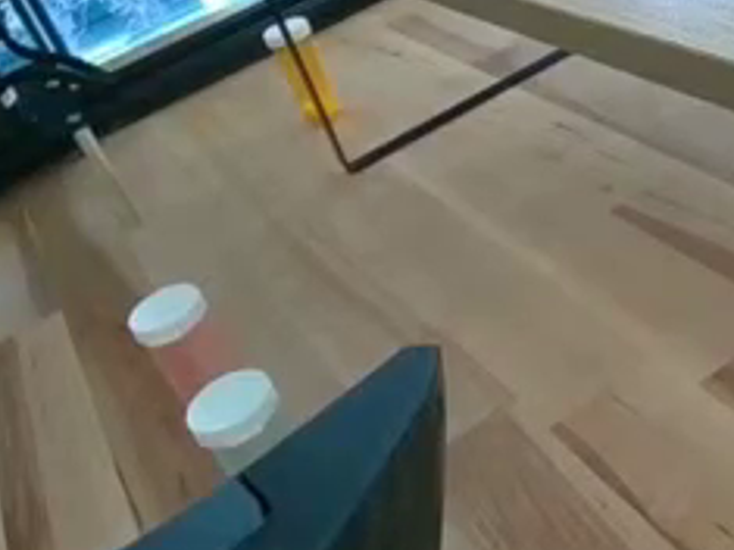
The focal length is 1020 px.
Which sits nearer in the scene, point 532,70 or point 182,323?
point 182,323

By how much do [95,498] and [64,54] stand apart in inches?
18.09

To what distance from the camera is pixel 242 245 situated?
0.528 m

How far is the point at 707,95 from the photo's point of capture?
0.194 meters

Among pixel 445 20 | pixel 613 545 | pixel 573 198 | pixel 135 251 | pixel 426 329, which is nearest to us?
pixel 613 545

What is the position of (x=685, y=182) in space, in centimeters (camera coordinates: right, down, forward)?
(13.9, -4.0, 42.5)

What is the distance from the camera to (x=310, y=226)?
0.520 meters

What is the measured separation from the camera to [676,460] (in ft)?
1.002

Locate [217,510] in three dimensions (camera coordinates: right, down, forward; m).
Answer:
(-0.010, 0.016, 0.073)

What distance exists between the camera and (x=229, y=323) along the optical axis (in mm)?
473

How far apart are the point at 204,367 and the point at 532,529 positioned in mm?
136

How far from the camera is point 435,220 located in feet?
1.567

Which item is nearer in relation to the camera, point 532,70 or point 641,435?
point 641,435

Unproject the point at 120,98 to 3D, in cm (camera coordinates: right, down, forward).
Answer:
(-17.1, -12.6, 74.7)

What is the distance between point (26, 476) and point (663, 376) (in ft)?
0.845

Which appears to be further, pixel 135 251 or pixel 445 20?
pixel 445 20

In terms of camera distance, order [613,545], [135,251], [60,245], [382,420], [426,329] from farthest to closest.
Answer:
[60,245], [135,251], [426,329], [613,545], [382,420]

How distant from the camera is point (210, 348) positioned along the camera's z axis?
14.88 inches

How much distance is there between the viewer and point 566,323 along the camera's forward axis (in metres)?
0.379

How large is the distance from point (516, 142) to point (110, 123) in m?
0.349

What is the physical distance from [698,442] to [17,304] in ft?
1.278

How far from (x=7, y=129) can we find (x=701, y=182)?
0.493 m

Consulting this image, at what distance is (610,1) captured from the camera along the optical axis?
231 mm
